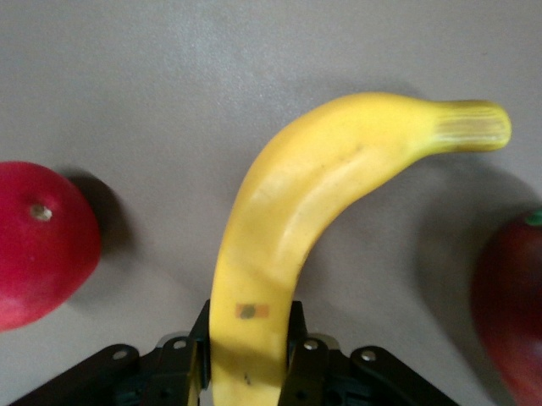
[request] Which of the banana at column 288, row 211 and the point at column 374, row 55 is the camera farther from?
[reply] point at column 374, row 55
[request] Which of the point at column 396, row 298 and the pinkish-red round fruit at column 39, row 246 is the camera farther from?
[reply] point at column 396, row 298
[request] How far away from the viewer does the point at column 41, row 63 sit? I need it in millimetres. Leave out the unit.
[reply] 174
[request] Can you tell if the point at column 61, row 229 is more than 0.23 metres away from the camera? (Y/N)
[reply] N
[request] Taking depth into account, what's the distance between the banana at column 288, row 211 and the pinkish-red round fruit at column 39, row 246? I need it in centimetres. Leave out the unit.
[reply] 10.4
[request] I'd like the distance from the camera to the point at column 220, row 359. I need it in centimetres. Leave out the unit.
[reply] 12.3
